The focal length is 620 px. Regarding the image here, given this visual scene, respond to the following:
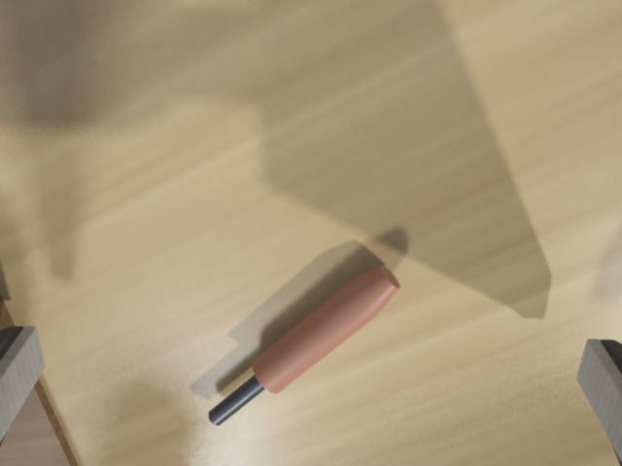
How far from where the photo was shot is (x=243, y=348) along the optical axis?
0.450 feet

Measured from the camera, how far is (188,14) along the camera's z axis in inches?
4.19

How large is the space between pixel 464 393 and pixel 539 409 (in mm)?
18

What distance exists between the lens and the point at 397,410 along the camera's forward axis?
0.144 metres

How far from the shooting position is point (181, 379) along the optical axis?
0.464ft

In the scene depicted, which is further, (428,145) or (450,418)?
(450,418)

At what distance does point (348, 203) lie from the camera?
121 mm

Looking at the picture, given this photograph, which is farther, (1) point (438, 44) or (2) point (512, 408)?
(2) point (512, 408)

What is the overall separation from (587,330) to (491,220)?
3.5 cm

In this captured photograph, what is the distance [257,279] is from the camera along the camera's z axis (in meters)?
0.129

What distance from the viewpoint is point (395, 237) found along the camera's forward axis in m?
0.124

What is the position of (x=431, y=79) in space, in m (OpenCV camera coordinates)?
(0.022, -0.028, 0.110)

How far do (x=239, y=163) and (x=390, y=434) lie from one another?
0.075 metres

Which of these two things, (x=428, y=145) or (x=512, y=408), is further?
(x=512, y=408)

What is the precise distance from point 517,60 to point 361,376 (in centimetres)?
7.5

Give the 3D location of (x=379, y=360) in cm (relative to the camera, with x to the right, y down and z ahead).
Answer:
(1.5, 2.9, 13.8)

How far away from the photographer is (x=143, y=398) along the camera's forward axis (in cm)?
14.4
